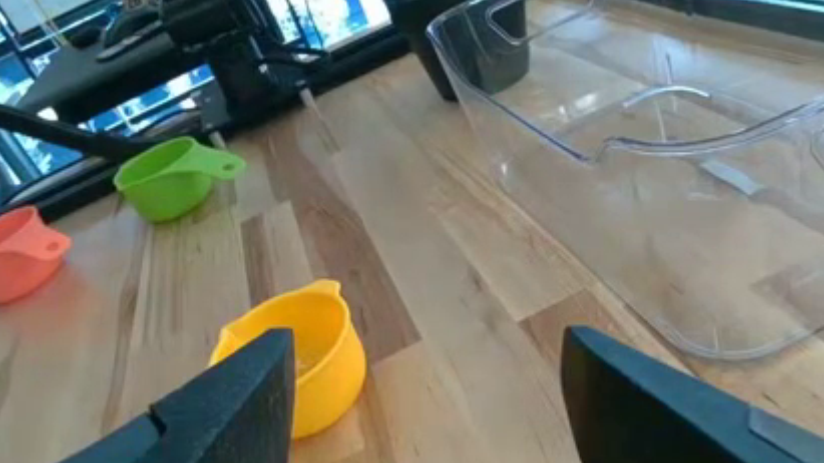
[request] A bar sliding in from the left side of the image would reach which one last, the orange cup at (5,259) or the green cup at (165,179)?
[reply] The green cup
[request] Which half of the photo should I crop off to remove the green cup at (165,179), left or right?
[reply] Left
